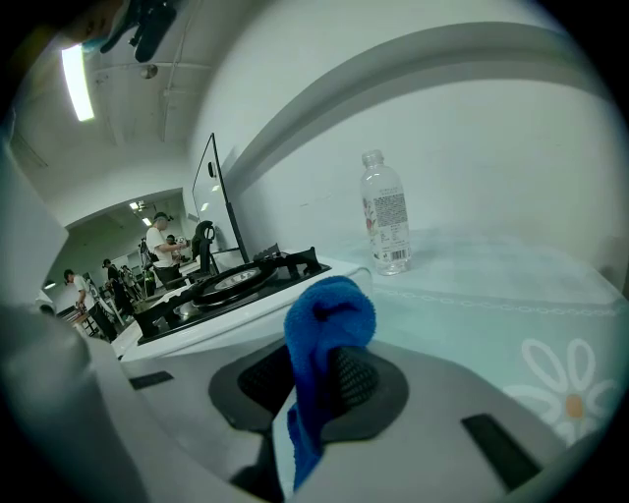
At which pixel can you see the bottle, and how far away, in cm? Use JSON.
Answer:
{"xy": [384, 212], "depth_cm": 23.5}

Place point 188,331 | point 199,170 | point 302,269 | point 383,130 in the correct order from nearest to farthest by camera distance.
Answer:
point 188,331
point 302,269
point 383,130
point 199,170

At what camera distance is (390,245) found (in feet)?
0.81

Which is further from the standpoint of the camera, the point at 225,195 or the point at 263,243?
the point at 263,243

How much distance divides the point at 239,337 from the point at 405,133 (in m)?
0.75

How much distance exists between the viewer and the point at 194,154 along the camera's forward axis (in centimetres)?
158.3

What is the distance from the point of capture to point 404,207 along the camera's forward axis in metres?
0.23

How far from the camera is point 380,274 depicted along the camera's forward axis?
28.2 centimetres

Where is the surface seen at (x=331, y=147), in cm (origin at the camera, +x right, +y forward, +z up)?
(8.3, 63.7, 53.6)

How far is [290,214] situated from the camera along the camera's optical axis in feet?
3.23

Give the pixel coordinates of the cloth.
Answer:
(330,313)

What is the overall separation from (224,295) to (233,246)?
102.4 cm

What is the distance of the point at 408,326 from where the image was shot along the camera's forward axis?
14.4 cm

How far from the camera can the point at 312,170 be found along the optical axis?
756 millimetres

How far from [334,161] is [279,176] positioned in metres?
0.43

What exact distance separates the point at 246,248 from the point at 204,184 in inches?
30.86

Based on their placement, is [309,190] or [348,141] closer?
[348,141]

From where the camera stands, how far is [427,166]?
0.43 m

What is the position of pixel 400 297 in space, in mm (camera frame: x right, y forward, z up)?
(128, 198, -62)
